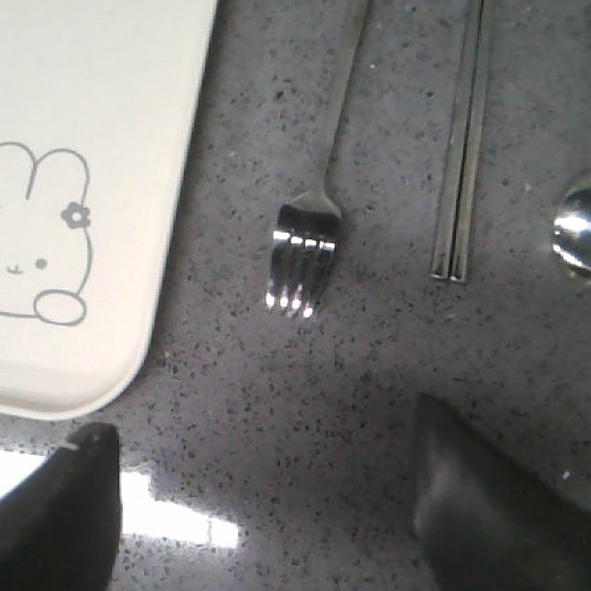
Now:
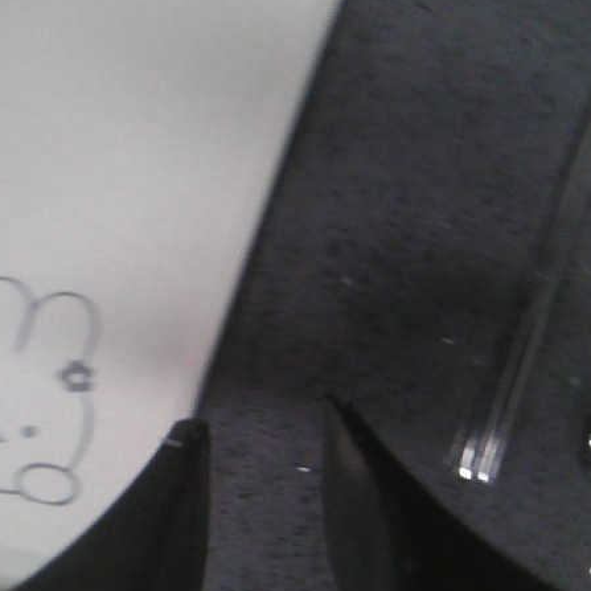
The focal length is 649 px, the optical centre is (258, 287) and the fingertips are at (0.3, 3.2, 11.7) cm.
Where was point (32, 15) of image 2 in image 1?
out of view
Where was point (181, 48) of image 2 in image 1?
out of view
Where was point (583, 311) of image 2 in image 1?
[519, 123]
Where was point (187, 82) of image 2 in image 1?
out of view
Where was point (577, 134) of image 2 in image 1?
out of view
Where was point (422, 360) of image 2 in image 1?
[377, 180]
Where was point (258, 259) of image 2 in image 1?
[218, 111]
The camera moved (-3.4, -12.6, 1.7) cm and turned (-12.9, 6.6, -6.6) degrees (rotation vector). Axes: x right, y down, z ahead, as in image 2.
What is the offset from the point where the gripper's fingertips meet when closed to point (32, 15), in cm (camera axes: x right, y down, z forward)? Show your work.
In image 1: out of view, so can't triangulate
Depth ≈ 21.5 cm
Right of the camera = (x - centre x) · depth / focal length = (32 - 258) · 21.5 / 649 = -7.5 cm
Down from the camera = (y - centre y) · depth / focal length = (15 - 287) · 21.5 / 649 = -9.0 cm
From the fingertips = (right, down, depth) - fingertips = (-7.5, -9.0, 21.5) - (0.3, 3.2, 11.7) = (-7.8, -12.2, 9.8) cm
Between the fingers? no
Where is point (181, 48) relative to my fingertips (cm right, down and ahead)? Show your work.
In image 1: out of view, so can't triangulate
Depth ≈ 22.1 cm
Right of the camera = (x - centre x) · depth / focal length = (181 - 258) · 22.1 / 649 = -2.6 cm
Down from the camera = (y - centre y) · depth / focal length = (48 - 287) · 22.1 / 649 = -8.1 cm
From the fingertips = (right, down, depth) - fingertips = (-2.6, -8.1, 22.1) - (0.3, 3.2, 11.7) = (-2.9, -11.3, 10.4) cm
Between the fingers? no
